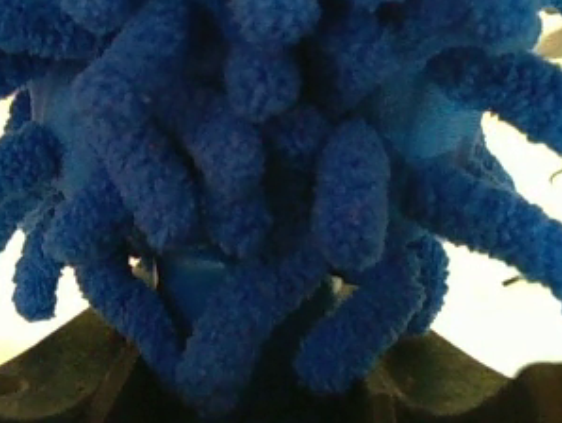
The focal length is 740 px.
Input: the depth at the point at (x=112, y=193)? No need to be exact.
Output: about 82 mm
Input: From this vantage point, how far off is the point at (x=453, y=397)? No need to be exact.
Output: about 76 mm
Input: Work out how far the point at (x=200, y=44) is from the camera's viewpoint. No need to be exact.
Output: about 74 mm
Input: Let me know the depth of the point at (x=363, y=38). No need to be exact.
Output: about 72 mm
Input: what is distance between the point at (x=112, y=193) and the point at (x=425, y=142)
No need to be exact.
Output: about 35 mm
